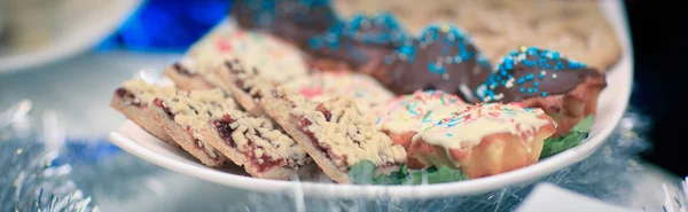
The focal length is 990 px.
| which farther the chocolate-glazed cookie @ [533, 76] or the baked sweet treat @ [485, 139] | chocolate-glazed cookie |
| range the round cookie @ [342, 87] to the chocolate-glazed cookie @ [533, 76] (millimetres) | 116 |
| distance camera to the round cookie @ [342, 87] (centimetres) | 54.5 |
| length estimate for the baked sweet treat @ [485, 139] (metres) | 0.061 |
